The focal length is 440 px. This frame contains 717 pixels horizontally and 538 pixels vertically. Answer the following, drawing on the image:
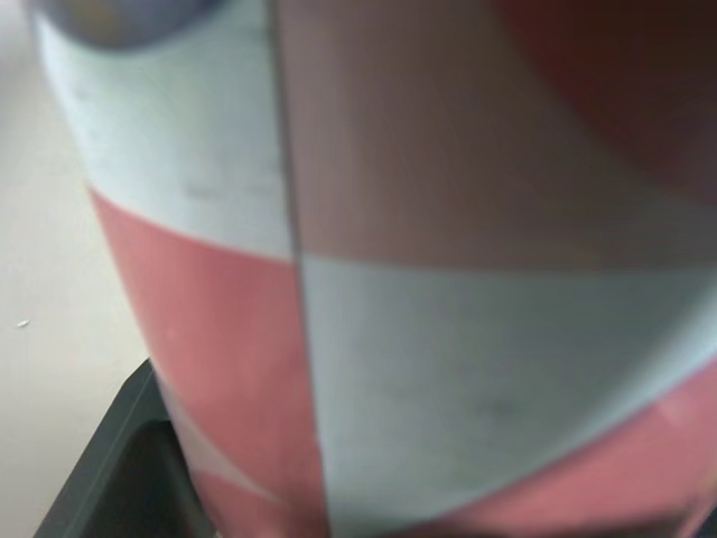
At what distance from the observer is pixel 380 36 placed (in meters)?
0.052

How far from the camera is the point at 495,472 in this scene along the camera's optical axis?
0.055 metres

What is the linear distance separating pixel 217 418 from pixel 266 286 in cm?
2.2

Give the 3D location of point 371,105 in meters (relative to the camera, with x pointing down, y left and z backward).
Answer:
(-0.020, -0.002, -0.054)

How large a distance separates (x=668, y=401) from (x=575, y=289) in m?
0.019

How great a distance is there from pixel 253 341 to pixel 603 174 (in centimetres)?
5.0

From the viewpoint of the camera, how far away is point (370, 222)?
5.5 centimetres

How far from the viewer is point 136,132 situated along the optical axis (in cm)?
7.0

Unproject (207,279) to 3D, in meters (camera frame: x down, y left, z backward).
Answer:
(0.002, 0.021, -0.060)

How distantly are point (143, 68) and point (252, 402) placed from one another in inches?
2.04

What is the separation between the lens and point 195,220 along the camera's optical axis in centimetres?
6.2

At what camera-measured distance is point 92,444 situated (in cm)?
6.0

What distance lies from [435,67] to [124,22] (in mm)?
50

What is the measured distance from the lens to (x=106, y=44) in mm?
72

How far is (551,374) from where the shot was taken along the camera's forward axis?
5.4cm

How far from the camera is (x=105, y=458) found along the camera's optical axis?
0.059 metres

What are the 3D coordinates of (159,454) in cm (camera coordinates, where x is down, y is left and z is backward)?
(2.8, 3.0, -6.6)
